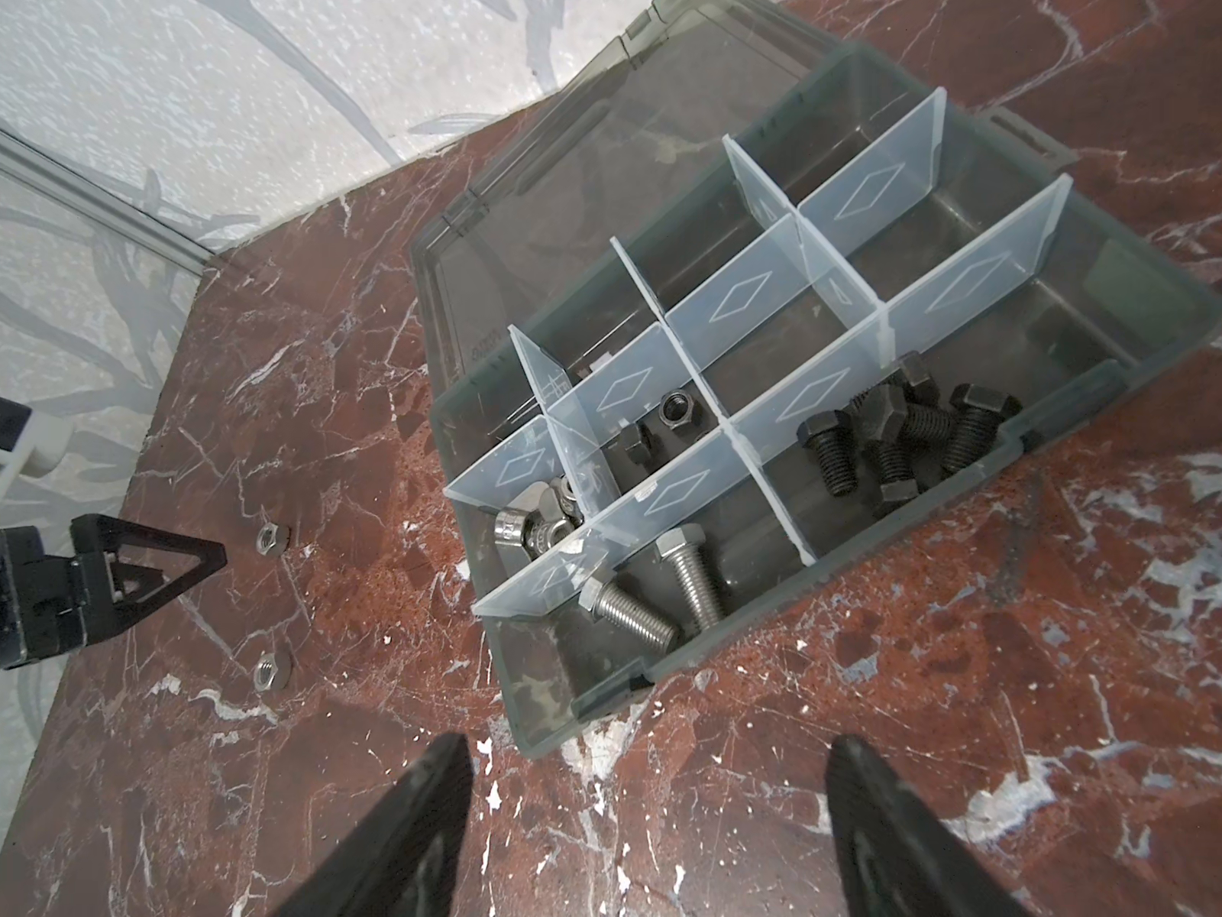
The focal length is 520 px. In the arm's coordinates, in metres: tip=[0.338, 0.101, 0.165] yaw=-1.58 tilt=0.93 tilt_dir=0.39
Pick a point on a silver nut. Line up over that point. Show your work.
Silver nut: pixel (271, 542)
Where the gripper would land: (801, 707)
Gap right in the picture ≈ -0.409 m
Gap up in the picture ≈ 0.109 m
Picture right, in the arm's axes = (cos(yaw), sin(yaw)) = (cos(-1.58), sin(-1.58)) = (-0.009, -1.000)
Picture up, in the arm's axes = (-sin(yaw), cos(yaw)) = (1.000, -0.009)
Move = gap right × picture right + gap up × picture up = -0.409 × (-0.009, -1.000) + 0.109 × (1.000, -0.009) = (0.113, 0.408) m
Goal = tip + move = (0.338, 0.101) + (0.113, 0.408) = (0.451, 0.509) m
Distance to move = √(0.113² + 0.408²) = 0.423 m
Lined up before moving (within 0.02 m)? 0.423 ≥ 0.02, so no
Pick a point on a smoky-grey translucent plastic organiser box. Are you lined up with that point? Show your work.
Smoky-grey translucent plastic organiser box: pixel (856, 234)
Where the gripper would land: (801, 707)
Gap right in the picture ≈ 0.055 m
Gap up in the picture ≈ 0.206 m
Picture right, in the arm's axes = (cos(yaw), sin(yaw)) = (cos(-1.58), sin(-1.58)) = (-0.009, -1.000)
Picture up, in the arm's axes = (-sin(yaw), cos(yaw)) = (1.000, -0.009)
Move = gap right × picture right + gap up × picture up = 0.055 × (-0.009, -1.000) + 0.206 × (1.000, -0.009) = (0.206, -0.057) m
Goal = tip + move = (0.338, 0.101) + (0.206, -0.057) = (0.544, 0.044) m
Distance to move = √(0.206² + (-0.057)²) = 0.214 m
Lined up (within 0.02 m)? 0.214 ≥ 0.02, so no
